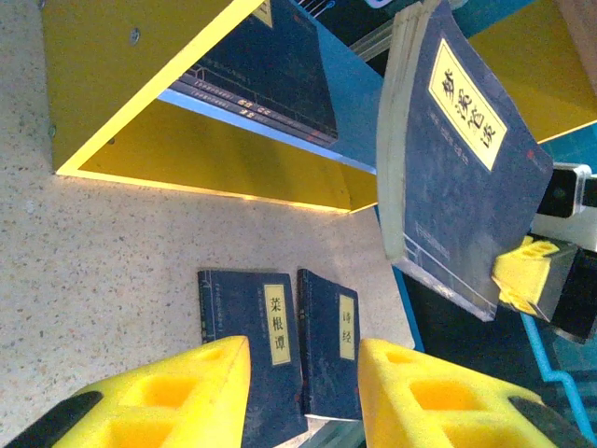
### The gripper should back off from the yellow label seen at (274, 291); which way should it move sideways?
right

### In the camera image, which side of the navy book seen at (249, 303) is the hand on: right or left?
right

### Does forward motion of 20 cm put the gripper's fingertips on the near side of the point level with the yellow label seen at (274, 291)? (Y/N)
Y

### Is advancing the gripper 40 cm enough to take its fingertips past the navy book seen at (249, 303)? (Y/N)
Y

